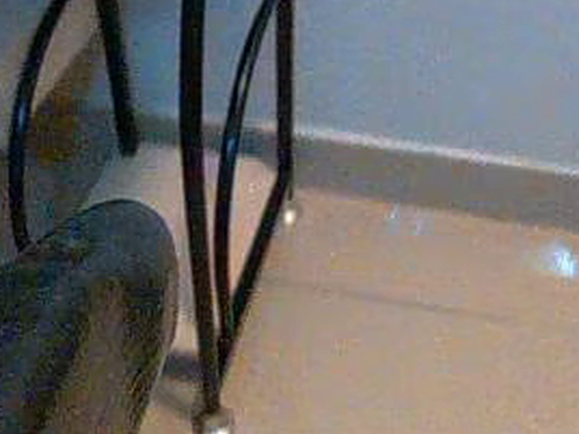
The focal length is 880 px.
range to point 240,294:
40 in
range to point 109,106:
47 in
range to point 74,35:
38 in
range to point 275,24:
39 in
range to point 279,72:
41 in
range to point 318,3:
40 in
